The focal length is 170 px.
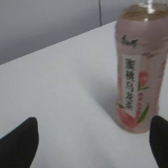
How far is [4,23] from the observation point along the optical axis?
18.44 inches

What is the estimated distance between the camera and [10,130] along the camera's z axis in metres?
0.252

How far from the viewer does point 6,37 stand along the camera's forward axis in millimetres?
487

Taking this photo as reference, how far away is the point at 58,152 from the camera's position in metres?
0.217

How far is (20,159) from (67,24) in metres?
0.519

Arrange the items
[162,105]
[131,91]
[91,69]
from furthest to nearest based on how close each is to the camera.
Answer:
[91,69] → [162,105] → [131,91]

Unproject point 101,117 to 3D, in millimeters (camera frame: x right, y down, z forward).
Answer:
(25, 47, 245)

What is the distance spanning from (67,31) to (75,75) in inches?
11.76

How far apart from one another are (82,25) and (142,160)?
0.491 meters

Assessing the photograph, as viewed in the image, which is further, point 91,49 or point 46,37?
point 46,37

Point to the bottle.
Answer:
(142, 70)

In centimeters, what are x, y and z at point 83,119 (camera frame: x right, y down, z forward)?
(-0.1, 5.0, 24.7)

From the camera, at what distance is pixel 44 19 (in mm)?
514

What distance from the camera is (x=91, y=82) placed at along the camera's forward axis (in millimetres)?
299

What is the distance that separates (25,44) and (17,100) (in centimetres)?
28.0

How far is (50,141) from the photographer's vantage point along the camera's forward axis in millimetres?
229

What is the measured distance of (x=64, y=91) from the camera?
0.957 feet

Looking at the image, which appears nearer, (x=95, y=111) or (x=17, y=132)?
(x=17, y=132)
